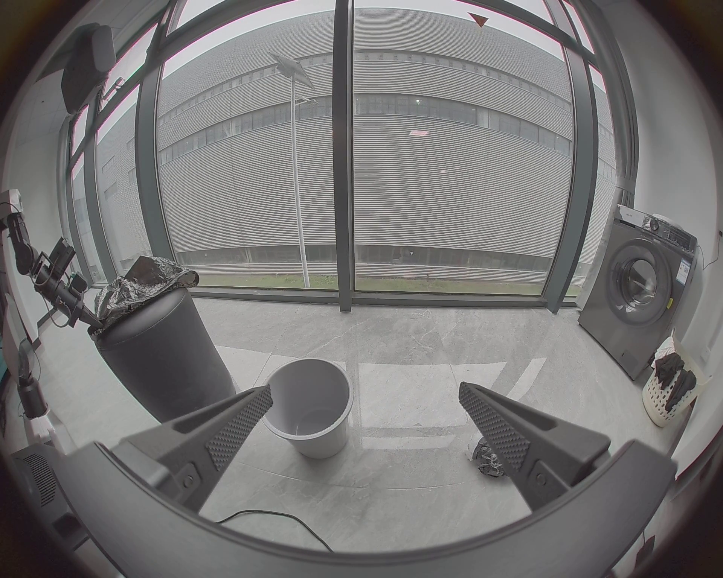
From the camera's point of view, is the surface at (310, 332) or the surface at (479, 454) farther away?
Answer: the surface at (310, 332)
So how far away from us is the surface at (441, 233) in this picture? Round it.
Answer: 102cm
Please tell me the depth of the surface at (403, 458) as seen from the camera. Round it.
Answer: 46cm
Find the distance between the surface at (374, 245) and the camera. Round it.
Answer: 107cm
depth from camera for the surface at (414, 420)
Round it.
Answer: 57cm
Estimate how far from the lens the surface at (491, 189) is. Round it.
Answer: 88cm
